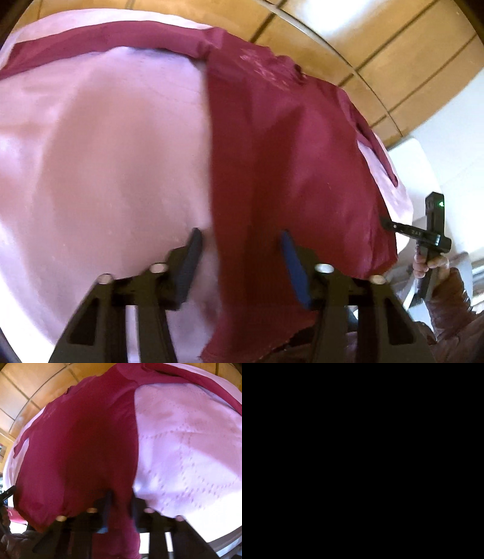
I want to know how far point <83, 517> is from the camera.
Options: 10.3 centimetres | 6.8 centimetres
6.8 centimetres
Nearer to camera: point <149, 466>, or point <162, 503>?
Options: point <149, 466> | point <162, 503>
point <162, 503>
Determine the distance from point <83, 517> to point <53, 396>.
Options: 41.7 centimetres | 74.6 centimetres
74.6 centimetres
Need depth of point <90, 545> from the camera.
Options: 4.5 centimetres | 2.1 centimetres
4.5 centimetres
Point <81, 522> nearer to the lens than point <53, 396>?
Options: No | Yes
Yes
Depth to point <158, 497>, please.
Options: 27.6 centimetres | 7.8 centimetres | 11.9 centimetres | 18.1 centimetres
11.9 centimetres
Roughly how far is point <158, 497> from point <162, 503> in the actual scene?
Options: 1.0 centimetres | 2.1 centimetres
1.0 centimetres
